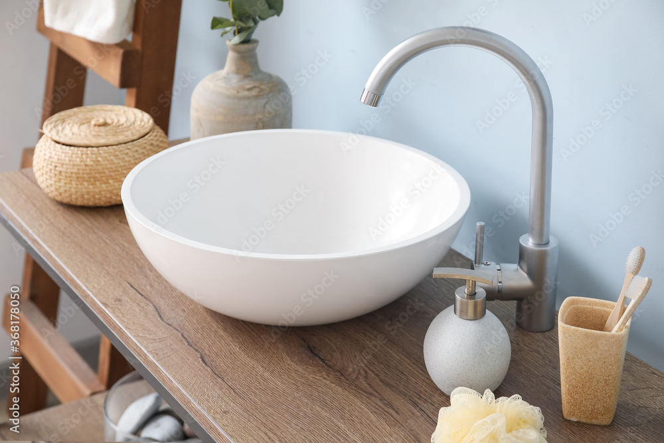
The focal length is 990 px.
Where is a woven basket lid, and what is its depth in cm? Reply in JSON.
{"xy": [97, 126], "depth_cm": 134.5}
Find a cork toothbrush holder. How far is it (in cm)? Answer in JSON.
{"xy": [589, 360], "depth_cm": 94.5}
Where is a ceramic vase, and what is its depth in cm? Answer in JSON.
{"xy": [240, 96], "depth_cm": 131.7}
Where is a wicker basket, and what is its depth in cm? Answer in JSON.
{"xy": [93, 153], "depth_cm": 129.2}
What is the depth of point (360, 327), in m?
1.101
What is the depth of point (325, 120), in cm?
143.3
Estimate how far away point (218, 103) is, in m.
1.319
